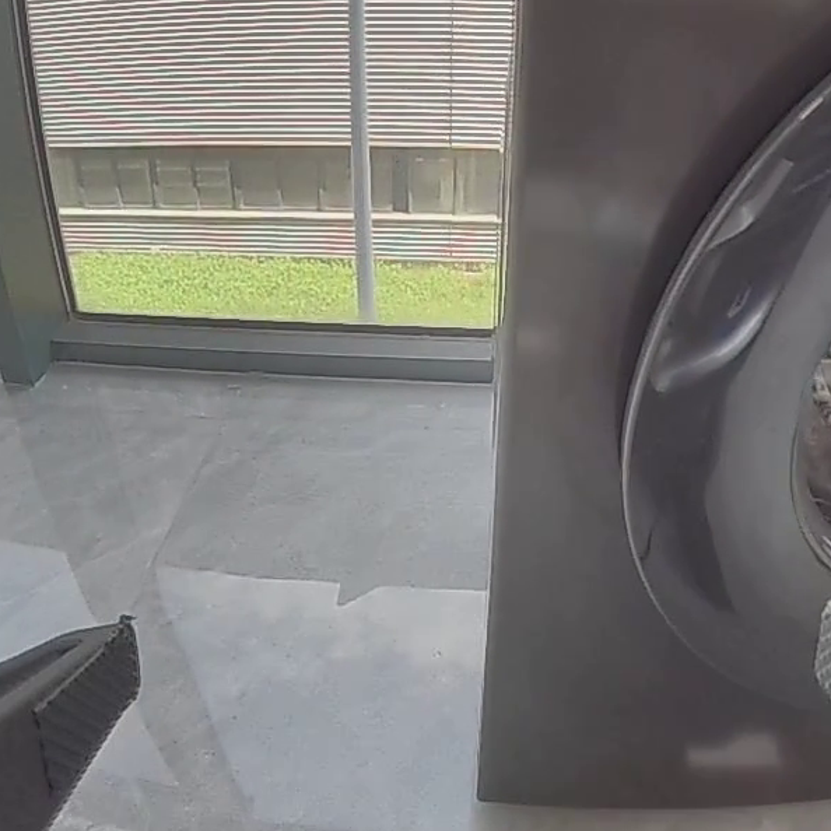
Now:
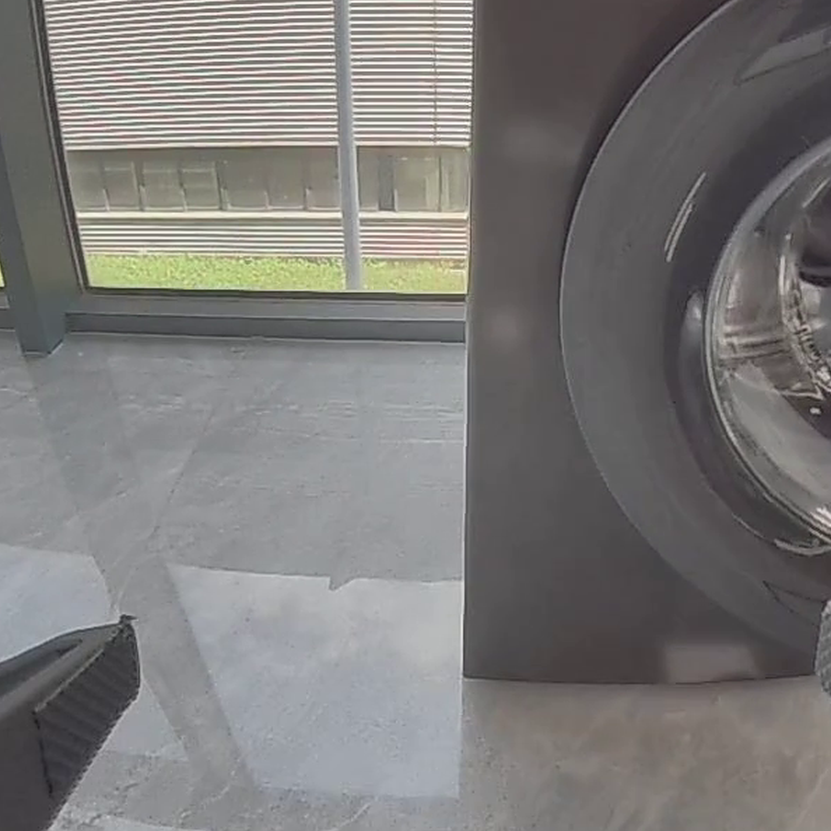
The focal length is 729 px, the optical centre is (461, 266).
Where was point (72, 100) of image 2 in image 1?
[59, 110]
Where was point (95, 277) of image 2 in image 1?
[85, 297]
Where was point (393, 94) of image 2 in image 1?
[408, 94]
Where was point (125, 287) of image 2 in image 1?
[116, 312]
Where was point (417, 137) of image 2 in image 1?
[432, 139]
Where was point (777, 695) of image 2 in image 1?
[827, 818]
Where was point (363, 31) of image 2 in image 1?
[378, 30]
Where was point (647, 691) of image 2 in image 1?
[684, 809]
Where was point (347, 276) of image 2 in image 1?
[357, 305]
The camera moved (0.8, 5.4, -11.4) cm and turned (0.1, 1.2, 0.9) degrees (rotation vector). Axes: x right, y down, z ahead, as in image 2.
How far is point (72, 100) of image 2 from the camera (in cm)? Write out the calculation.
Same point in image 1: (59, 110)
Lens distortion: too large to triangulate
Depth by eye ≈ 120.6 cm
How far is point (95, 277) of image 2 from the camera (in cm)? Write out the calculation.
Same point in image 1: (85, 297)
Lens distortion: too large to triangulate
Depth by eye ≈ 135.7 cm
